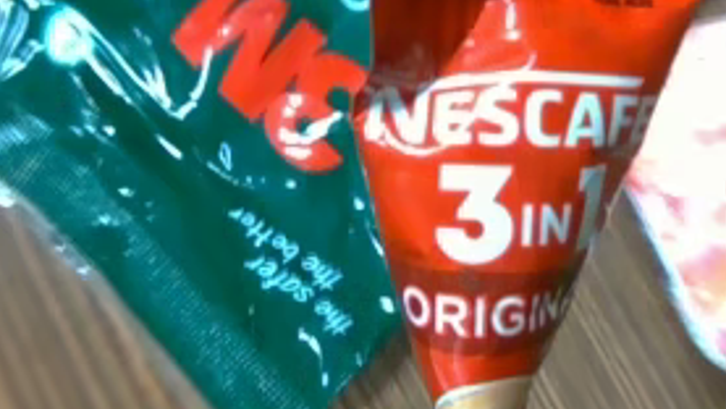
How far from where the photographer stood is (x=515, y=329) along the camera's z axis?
75mm

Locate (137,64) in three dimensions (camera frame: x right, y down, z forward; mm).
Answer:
(-57, -36, 225)

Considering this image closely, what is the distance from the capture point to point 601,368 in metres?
0.213

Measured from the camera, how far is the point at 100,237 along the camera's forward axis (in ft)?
0.747

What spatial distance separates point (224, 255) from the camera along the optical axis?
0.722 feet

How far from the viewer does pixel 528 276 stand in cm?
7.4

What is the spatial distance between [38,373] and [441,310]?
0.206m

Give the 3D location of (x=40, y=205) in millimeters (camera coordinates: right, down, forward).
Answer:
(-82, 0, 232)

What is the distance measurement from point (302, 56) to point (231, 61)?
0.061ft

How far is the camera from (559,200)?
7.2 cm

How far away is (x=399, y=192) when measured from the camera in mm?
74

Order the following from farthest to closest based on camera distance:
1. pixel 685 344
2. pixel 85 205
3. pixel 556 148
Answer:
pixel 85 205 → pixel 685 344 → pixel 556 148

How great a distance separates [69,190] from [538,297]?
0.589 ft

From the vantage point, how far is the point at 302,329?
0.215 m

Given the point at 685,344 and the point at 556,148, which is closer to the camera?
the point at 556,148

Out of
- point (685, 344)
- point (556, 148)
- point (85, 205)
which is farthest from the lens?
point (85, 205)

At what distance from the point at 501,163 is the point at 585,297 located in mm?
153

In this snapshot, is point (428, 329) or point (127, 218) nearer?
point (428, 329)

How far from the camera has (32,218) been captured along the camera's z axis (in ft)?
0.769

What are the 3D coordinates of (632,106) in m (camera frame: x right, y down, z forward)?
(0.023, -0.008, 0.071)

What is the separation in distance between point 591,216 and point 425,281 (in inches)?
0.63

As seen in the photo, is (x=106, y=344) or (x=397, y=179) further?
(x=106, y=344)
